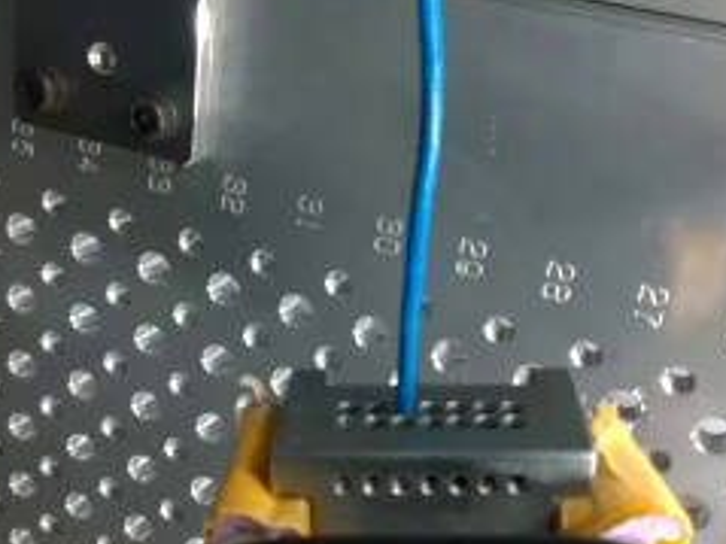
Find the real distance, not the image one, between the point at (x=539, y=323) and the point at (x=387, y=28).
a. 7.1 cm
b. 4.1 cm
a.
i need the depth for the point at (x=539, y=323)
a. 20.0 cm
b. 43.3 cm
a.
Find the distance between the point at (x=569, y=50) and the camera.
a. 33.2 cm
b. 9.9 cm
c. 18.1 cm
c.
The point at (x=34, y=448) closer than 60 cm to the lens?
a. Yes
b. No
a.
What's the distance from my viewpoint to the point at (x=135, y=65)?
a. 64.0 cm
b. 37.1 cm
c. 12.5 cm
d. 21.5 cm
d.
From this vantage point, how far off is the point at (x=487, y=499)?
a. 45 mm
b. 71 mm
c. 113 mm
c.
